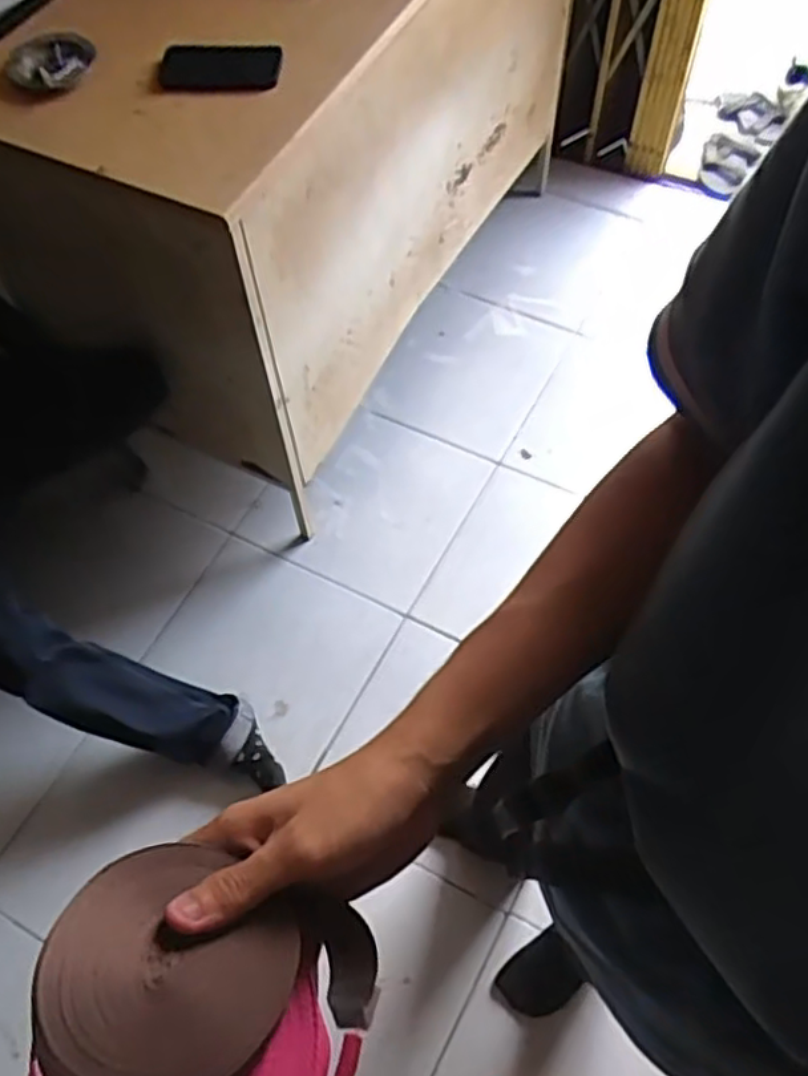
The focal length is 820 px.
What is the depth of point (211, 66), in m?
1.046
